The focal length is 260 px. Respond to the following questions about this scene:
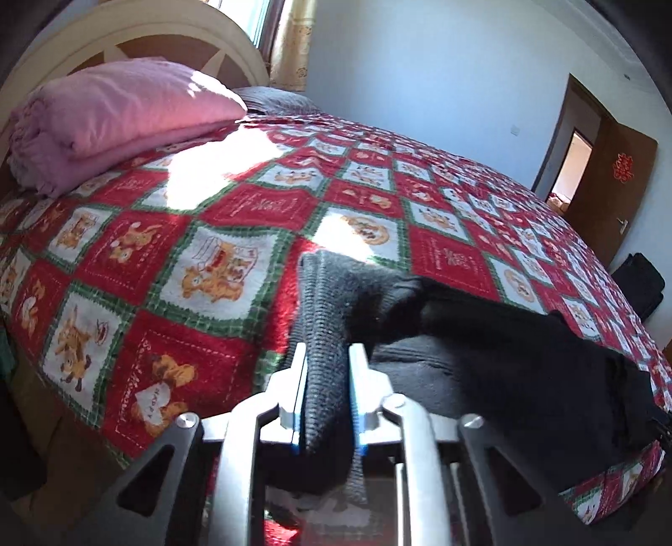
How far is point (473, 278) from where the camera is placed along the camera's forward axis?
22.0cm

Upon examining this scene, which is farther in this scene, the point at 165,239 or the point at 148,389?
the point at 165,239

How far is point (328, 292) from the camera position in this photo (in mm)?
134

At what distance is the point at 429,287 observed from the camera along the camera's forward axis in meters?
0.160

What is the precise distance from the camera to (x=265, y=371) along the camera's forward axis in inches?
5.13

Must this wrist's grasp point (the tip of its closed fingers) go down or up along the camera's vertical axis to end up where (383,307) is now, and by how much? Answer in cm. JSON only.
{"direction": "up", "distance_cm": 2.3}

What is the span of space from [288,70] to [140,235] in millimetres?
1756

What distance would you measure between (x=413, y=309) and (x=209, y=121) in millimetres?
590

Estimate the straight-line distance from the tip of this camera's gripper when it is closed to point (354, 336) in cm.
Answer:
1.7

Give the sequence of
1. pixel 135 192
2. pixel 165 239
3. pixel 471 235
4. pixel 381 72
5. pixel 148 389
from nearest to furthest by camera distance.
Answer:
1. pixel 148 389
2. pixel 165 239
3. pixel 135 192
4. pixel 471 235
5. pixel 381 72

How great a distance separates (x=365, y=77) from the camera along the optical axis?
1656mm

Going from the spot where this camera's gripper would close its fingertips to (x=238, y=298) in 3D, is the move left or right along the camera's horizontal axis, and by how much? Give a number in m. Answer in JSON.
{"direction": "left", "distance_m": 0.057}

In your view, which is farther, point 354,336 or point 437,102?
point 437,102

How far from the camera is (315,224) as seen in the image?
0.227 meters

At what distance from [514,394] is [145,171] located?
472 mm

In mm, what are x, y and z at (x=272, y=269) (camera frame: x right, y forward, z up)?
(-38, 175, 12)

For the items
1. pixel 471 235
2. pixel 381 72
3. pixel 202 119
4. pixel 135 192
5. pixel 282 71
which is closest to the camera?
pixel 135 192

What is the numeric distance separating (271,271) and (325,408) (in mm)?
105

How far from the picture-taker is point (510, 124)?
1.570 meters

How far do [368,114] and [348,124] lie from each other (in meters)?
1.209

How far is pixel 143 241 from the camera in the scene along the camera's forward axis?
0.569 feet

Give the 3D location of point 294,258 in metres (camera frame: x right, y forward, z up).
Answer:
(-0.024, 0.184, 0.020)

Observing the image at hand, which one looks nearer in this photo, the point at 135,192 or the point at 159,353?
the point at 159,353

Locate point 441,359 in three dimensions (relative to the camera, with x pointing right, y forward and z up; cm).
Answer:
(6.7, 13.8, -4.3)

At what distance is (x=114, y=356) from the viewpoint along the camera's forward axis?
0.385 ft

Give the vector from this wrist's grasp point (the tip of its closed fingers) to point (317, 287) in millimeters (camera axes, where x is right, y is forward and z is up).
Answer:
(-5, 4, 35)

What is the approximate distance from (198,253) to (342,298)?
0.116m
